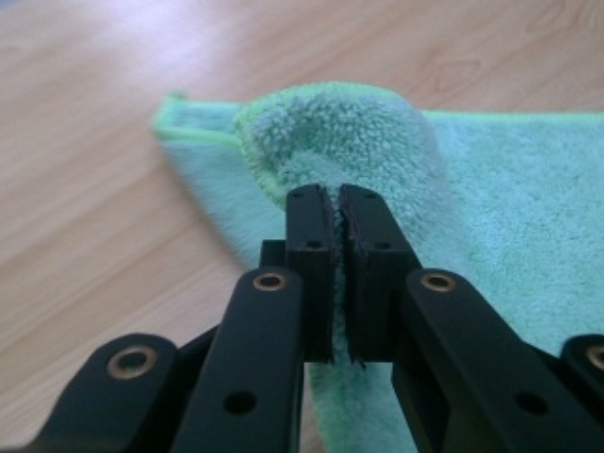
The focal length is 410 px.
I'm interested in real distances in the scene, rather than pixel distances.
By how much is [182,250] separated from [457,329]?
0.131 metres

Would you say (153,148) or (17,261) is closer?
(17,261)

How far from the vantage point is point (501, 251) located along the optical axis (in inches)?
6.49

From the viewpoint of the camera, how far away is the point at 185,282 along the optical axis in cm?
16.6

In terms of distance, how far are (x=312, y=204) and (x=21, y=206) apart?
148 mm

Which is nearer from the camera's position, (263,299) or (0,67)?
(263,299)

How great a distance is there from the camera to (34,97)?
21.2cm

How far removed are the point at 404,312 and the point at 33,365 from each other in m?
0.148

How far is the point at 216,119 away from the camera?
0.194 m

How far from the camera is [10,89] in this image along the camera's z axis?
21.5 centimetres

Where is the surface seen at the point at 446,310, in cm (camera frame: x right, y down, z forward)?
(2.5, 1.4, 7.0)

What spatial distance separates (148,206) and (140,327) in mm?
54

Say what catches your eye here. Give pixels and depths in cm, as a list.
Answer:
- cloth (565, 218): 17.1 cm

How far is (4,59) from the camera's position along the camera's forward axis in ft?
0.738

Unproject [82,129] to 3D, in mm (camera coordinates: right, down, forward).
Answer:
(-109, -48, 202)

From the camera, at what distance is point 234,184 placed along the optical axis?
0.587ft

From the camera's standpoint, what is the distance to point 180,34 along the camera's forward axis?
0.229 m

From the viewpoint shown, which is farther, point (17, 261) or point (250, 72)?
point (250, 72)
